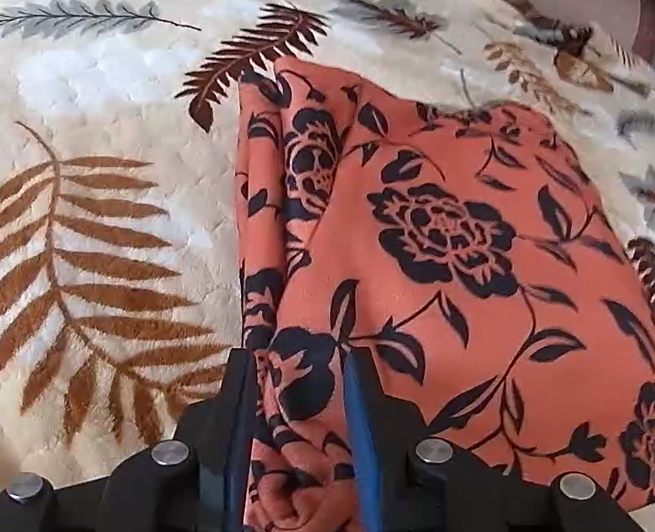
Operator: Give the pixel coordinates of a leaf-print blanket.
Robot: (2, 187)
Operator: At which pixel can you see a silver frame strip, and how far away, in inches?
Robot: not visible
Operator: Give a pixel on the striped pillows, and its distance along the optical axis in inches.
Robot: not in view
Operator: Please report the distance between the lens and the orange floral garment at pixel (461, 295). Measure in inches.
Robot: 7.5
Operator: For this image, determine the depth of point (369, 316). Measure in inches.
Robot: 6.9
